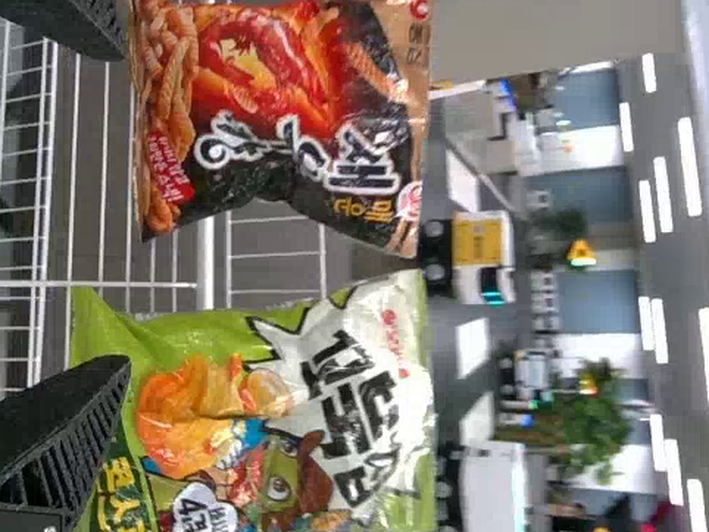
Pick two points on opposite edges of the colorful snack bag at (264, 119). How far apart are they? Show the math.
Real span: about 18.3 cm
Edges: (137, 119), (424, 119)
Apparent span = 424 - 137 = 287 px
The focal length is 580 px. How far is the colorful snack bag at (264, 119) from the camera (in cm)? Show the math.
Distance = focal length * real span / apparent span = 580 * 18.3 / 287 = 37.0 cm
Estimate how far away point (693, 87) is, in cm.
34.3
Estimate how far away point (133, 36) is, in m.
0.384
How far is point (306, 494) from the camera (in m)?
0.329
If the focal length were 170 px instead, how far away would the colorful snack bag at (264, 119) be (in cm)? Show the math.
Distance = focal length * real span / apparent span = 170 * 18.3 / 287 = 10.8 cm
